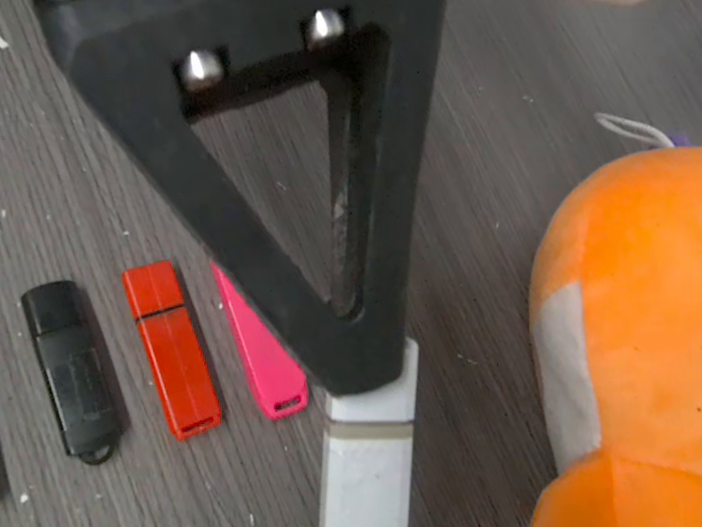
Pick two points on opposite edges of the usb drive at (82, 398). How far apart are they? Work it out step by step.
True span ~ 5.5 cm
Edge pixels: (48, 284), (102, 462)
Span in pixels = sqrt((102 - 48)**2 + (462 - 284)**2) = 186 px
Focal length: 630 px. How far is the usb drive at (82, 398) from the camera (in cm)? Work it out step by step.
Depth = focal length * true span / span in pixels = 630 * 5.5 / 186 = 18.6 cm
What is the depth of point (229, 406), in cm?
21.4
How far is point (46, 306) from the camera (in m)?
0.198
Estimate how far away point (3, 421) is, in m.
0.190
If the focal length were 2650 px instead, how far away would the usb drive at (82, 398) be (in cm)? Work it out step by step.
Depth = focal length * true span / span in pixels = 2650 * 5.5 / 186 = 78.4 cm
